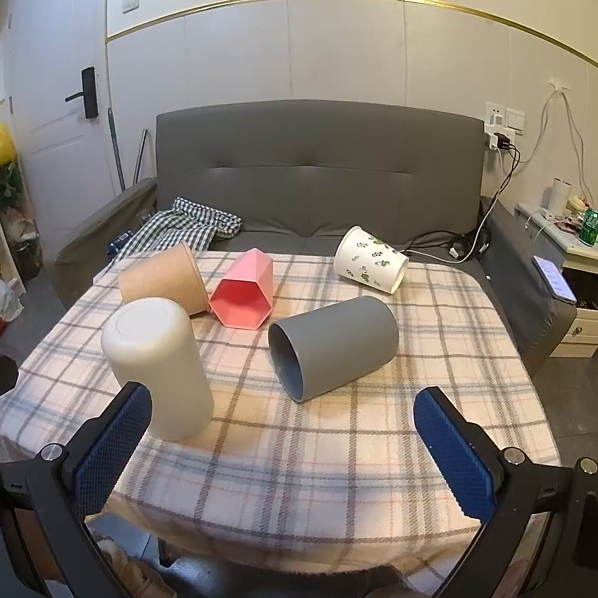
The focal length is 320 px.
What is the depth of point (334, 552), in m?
0.159
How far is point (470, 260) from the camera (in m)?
0.868
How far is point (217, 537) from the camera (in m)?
0.169
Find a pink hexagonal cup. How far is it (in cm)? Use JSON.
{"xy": [242, 296], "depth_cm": 34.3}
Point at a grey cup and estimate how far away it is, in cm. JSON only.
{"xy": [322, 349], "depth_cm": 23.4}
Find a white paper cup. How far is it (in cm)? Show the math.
Position in the image: (367, 261)
Opposite edges: (338, 246), (403, 275)
Apparent size = √((403 − 338)² + (275 − 246)²) = 71 px
True size ≈ 8.9 cm
Distance from the camera = focal length × true size ÷ apparent size = 320 × 8.9 ÷ 71 = 40.1 cm
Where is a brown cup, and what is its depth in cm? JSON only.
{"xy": [171, 275], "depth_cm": 31.4}
